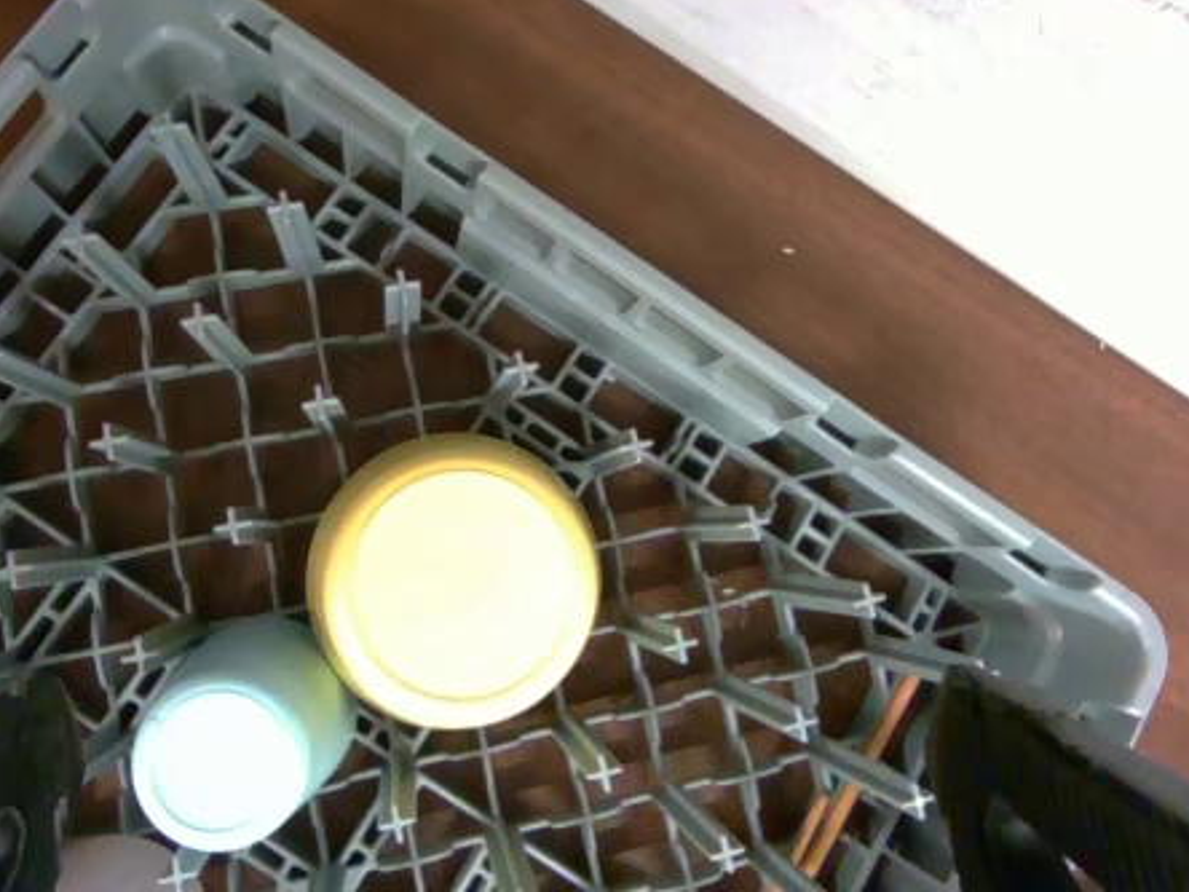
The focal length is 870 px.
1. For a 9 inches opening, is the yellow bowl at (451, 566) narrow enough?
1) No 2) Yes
2)
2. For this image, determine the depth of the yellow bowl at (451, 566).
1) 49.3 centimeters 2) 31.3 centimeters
2)
